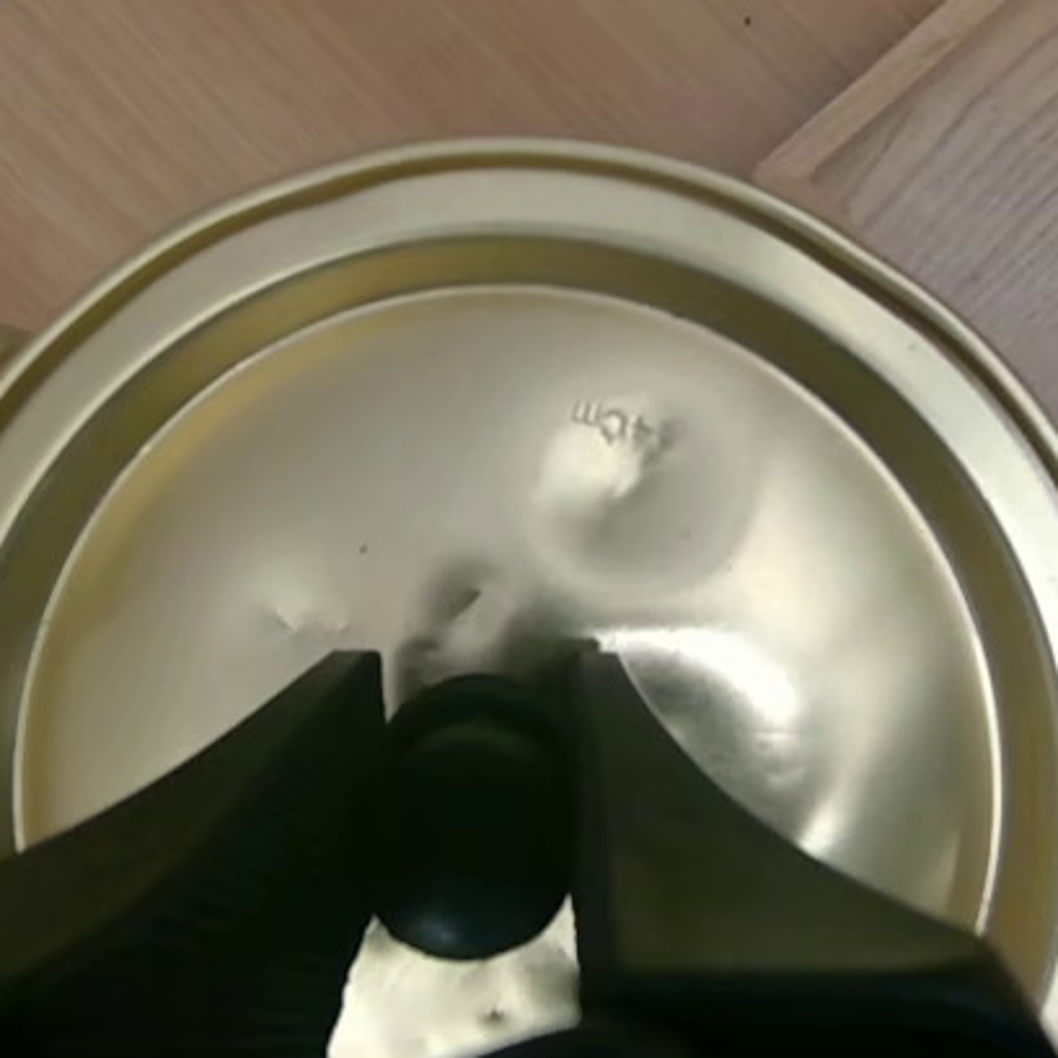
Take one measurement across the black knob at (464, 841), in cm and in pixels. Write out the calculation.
Physical size ≈ 3.2 cm
Edges: (464, 679), (464, 960)
Size in the image = 960 - 679 = 281 px
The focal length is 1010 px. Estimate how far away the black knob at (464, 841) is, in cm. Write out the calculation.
Depth = focal length * physical size / size in the image = 1010 * 3.2 / 281 = 11.5 cm
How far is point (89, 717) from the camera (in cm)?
14.1
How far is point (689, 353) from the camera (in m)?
0.141
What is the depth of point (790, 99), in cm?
22.3
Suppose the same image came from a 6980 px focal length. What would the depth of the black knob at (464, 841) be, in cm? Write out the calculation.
Depth = focal length * physical size / size in the image = 6980 * 3.2 / 281 = 79.5 cm
